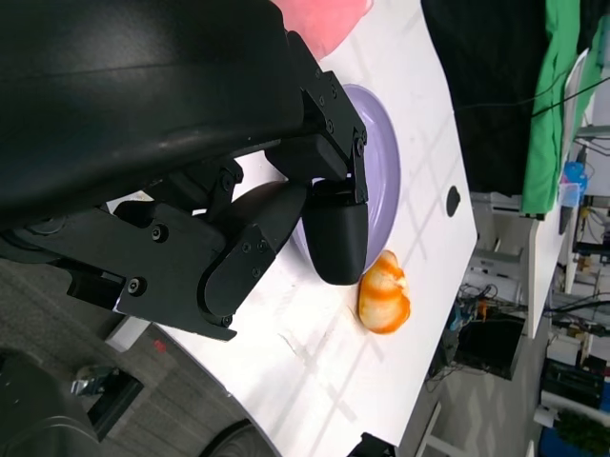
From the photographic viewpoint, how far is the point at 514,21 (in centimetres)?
78.7

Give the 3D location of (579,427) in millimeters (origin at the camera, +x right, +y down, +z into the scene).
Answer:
(4327, 3206, 6004)

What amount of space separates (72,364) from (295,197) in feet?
3.156

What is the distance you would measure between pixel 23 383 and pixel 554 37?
1066mm

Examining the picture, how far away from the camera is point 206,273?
0.320 feet

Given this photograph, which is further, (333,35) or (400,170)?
(400,170)

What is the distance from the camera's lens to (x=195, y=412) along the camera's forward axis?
1.159m

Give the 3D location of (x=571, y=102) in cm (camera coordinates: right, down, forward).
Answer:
(72.6, -35.2, 104.0)

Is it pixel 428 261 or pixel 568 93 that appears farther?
pixel 568 93

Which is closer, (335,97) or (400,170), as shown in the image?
(335,97)

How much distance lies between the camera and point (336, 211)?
0.479 feet

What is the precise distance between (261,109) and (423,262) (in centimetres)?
60.6

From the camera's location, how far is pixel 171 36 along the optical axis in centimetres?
6.4

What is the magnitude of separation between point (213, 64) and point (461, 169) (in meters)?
0.740

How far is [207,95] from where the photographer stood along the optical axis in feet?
0.227

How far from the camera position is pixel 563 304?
2.755 meters

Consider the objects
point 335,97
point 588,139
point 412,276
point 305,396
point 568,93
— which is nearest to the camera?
point 335,97

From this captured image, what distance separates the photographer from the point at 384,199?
48.2cm

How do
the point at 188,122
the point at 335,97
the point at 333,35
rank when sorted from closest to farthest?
the point at 188,122 < the point at 335,97 < the point at 333,35

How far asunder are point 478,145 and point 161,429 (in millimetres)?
1188

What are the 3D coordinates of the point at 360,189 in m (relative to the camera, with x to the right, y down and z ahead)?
(0.020, -0.016, 0.153)

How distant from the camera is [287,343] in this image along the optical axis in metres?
0.382

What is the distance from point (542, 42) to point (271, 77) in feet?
3.029
